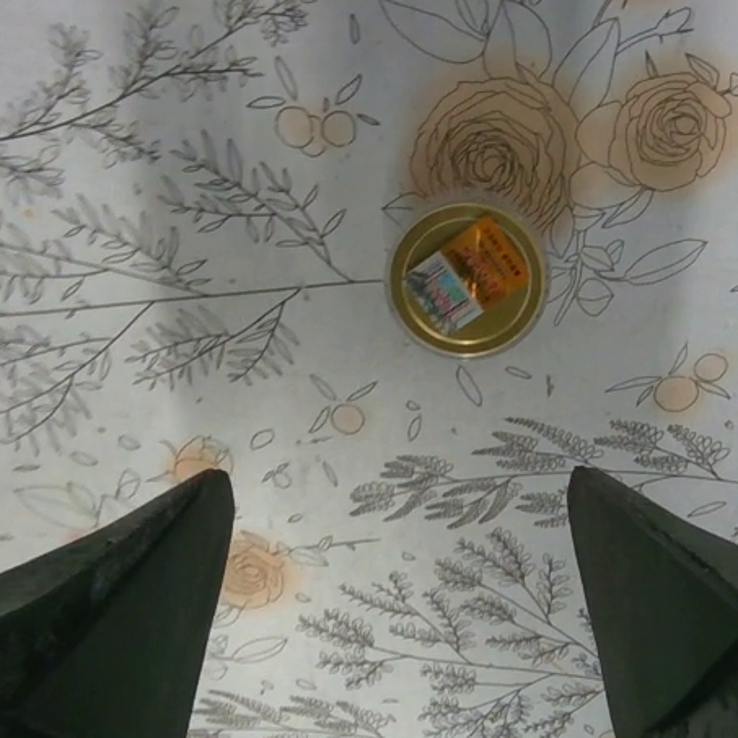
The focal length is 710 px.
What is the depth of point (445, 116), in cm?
16.5
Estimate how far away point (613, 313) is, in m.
0.181
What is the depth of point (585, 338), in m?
0.184
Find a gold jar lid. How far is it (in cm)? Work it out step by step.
Pixel: (489, 334)
Edge pixels: (407, 331), (527, 230)
Size in pixels = sqrt((527 - 407)^2 + (331 - 230)^2) = 157 px
Real size: about 3.7 cm
Distance = focal length * real size / size in pixels = 710 * 3.7 / 157 = 16.7 cm
